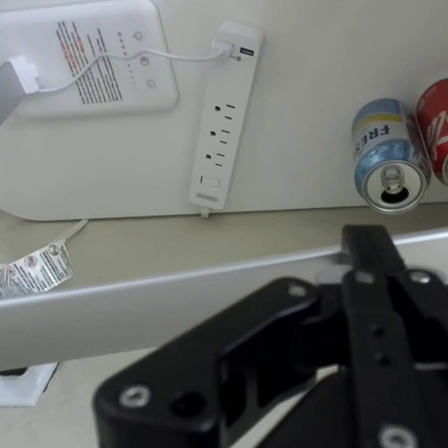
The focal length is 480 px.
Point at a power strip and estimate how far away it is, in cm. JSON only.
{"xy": [226, 116], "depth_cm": 49.1}
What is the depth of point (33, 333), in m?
0.194
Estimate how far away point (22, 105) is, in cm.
52.9
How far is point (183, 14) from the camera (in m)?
0.464
